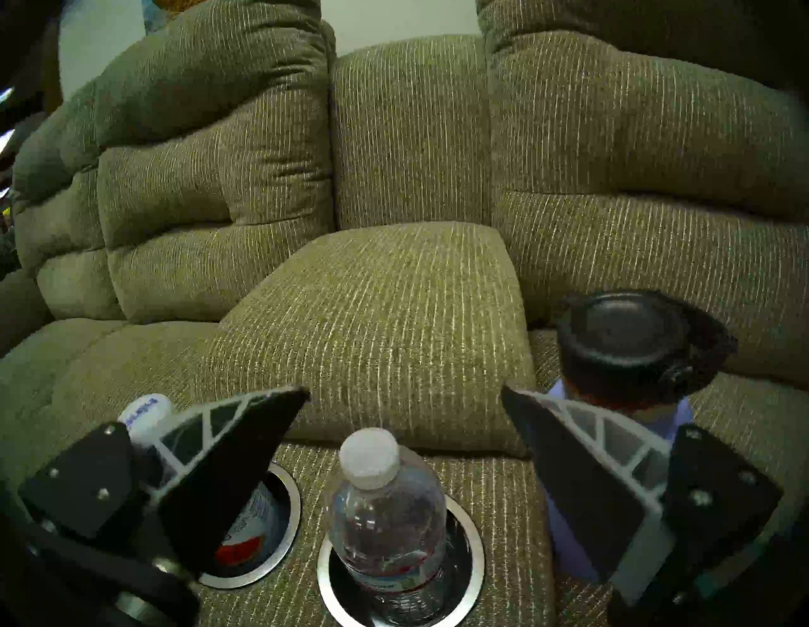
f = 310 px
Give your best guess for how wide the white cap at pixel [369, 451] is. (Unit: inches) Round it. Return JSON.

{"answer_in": 1}

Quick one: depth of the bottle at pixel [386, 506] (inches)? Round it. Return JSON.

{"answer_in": 5}

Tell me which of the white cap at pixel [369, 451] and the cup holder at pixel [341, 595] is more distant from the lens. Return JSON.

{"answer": "cup holder"}

